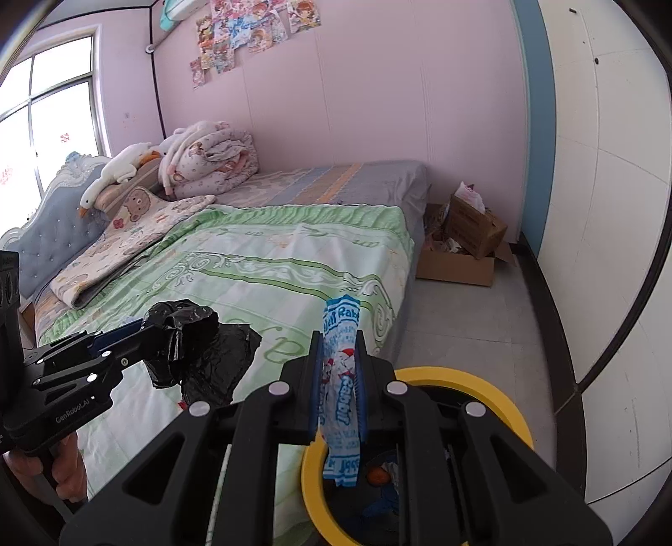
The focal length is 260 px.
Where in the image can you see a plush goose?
[113, 177]

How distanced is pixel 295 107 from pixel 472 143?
1126 millimetres

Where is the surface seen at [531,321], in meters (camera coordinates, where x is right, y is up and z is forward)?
(0.916, -0.232, 0.950)

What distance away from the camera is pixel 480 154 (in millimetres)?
1190

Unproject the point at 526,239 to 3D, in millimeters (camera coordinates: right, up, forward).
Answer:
(1080, 188, 1179)

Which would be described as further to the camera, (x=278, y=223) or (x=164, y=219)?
(x=164, y=219)

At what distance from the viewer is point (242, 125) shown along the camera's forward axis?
1620 millimetres

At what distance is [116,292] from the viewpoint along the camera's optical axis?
592 millimetres

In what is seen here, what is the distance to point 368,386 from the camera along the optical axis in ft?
0.26

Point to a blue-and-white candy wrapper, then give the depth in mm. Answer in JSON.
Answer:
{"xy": [340, 399], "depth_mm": 91}

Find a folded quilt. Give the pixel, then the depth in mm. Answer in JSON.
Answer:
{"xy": [210, 164], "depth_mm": 1318}

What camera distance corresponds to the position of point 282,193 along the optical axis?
116.4 cm

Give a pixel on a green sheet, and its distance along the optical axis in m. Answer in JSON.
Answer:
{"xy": [273, 261], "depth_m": 0.602}

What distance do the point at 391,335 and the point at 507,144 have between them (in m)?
1.30

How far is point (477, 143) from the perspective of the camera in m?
1.16

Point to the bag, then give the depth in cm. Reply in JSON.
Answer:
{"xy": [201, 349], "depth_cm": 13.8}

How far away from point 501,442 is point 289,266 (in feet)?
1.75

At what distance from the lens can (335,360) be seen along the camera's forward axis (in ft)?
0.33

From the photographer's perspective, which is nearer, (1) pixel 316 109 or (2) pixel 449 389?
(2) pixel 449 389

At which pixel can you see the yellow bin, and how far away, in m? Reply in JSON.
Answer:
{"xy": [495, 391], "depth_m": 0.263}

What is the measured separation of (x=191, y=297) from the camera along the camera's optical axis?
51.8 centimetres

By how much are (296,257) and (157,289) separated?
1.334 ft

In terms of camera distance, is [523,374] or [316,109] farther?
[316,109]
